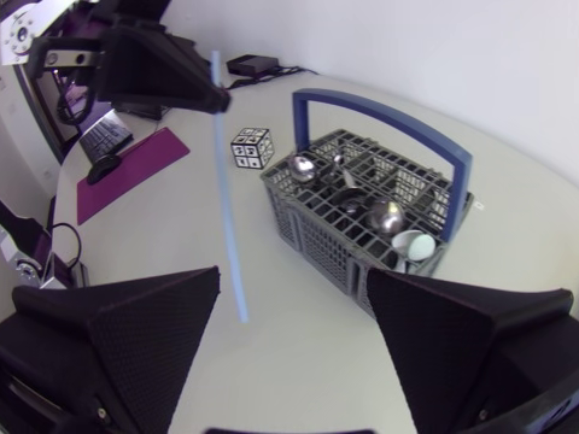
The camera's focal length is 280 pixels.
### narrower than 200 mm, the small black-and-white cube at (252,145)?
yes

### Which of the basket at (320,224) and the small black-and-white cube at (252,145) is at the front, depth-wise?
the basket

